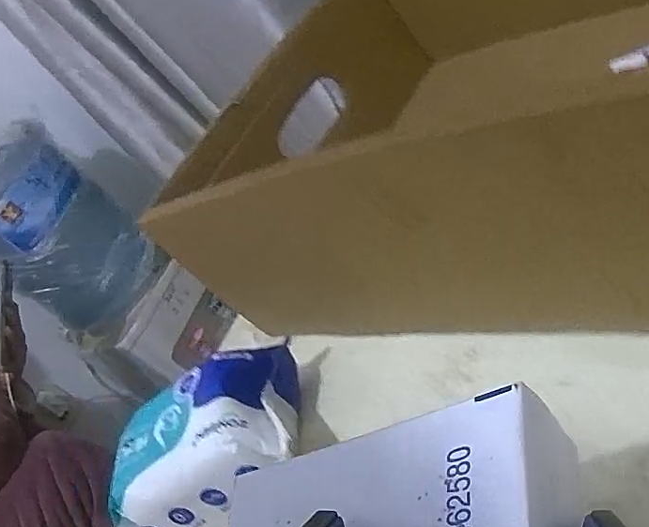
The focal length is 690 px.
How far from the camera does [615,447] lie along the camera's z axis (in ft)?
0.845

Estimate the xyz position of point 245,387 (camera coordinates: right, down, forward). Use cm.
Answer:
(-4.5, 6.9, 38.7)

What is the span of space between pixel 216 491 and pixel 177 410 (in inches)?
2.16

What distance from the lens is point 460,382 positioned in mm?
336

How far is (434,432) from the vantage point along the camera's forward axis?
0.471 feet

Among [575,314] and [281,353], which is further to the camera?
[281,353]

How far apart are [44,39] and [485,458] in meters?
0.987

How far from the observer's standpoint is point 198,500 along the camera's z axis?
0.367m

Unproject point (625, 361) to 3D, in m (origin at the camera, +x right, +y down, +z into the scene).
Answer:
(0.129, 0.041, 0.280)

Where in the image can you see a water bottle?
(28,209)

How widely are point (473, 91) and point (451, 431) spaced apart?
0.401 m

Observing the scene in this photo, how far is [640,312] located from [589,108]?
0.369 ft

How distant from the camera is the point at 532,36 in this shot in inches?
19.43

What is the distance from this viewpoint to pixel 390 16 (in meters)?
0.536

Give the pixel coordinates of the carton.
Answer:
(564, 218)

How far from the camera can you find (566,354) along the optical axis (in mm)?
303

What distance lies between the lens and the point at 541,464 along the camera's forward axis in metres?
0.129
